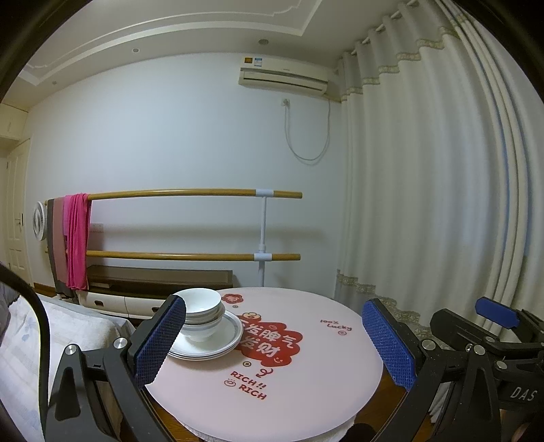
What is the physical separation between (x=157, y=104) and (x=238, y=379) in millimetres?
1974

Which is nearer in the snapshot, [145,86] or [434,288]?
[434,288]

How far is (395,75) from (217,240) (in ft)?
5.869

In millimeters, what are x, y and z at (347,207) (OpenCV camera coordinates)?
(570, -188, 1555)

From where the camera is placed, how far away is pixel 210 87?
4.701 feet

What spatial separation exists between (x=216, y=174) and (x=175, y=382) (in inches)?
59.37

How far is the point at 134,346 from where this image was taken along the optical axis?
0.212 feet

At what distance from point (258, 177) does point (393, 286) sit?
4.180 feet

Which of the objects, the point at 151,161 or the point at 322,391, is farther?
the point at 151,161

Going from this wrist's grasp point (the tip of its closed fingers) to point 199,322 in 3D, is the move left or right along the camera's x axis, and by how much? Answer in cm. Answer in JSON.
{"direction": "left", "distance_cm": 15.7}

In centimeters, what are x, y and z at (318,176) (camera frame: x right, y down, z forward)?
(38.2, -47.9, 174.3)

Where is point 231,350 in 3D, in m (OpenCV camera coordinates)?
(-0.093, 0.255, 0.396)

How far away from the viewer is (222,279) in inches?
59.13

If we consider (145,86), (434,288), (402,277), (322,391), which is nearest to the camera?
(322,391)

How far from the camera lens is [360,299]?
4.633 ft

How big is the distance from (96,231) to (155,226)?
2.131 feet

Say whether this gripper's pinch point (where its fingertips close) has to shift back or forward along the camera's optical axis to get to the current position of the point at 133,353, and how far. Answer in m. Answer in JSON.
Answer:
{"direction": "back", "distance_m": 0.070}

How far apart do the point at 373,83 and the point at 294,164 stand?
93.9 centimetres

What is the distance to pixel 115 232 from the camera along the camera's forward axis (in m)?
1.427

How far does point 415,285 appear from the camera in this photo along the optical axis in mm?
925

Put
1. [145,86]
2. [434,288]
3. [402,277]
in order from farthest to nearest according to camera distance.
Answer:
[145,86]
[402,277]
[434,288]

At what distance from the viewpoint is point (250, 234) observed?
1696 millimetres

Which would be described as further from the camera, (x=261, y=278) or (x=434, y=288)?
(x=261, y=278)

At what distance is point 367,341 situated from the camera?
0.446m

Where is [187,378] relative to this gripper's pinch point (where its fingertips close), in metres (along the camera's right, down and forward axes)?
(-0.174, 0.258, 0.188)

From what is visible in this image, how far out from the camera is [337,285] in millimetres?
1731

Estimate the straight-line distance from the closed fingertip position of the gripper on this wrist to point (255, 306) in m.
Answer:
0.557
